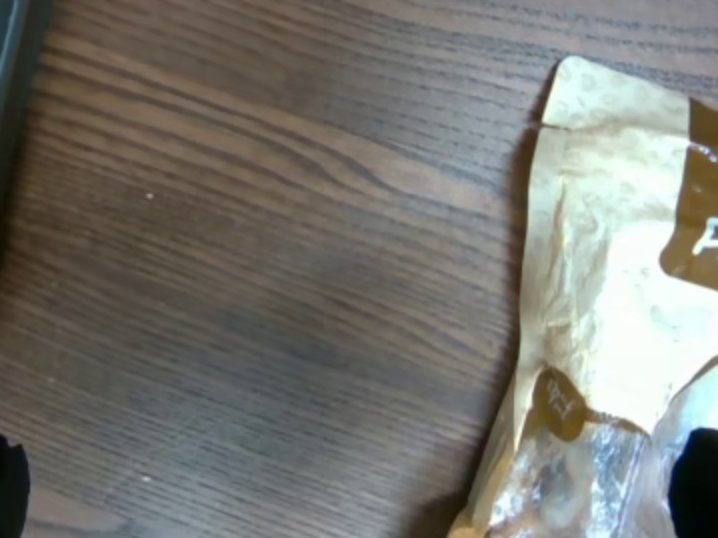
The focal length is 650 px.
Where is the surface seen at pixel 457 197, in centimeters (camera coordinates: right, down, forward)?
(3.3, -2.5, 22.4)

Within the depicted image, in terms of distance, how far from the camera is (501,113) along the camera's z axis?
0.718ft

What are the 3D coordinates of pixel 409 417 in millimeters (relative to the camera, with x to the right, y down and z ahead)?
(18, 53, 238)

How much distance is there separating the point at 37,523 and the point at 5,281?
95 mm

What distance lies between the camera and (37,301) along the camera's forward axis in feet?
0.756

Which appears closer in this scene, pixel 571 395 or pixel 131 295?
pixel 571 395

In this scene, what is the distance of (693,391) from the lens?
0.694ft

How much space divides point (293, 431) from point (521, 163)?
125 millimetres

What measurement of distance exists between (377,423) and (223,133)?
0.117 metres

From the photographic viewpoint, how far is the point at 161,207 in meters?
0.224

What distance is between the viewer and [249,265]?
0.228 m

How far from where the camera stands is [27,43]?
204mm

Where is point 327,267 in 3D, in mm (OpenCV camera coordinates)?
(-11, -1, 228)

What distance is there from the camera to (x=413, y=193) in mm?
224

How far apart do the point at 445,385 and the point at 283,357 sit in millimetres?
59

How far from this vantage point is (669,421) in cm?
20.9

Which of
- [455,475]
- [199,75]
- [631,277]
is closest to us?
[631,277]

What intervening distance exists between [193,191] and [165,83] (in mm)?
38

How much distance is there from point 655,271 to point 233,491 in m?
0.164

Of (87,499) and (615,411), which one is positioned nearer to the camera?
(615,411)

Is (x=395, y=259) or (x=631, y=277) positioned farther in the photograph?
(x=395, y=259)

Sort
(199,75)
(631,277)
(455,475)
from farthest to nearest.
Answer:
(455,475) → (199,75) → (631,277)

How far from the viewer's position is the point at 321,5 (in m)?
0.212
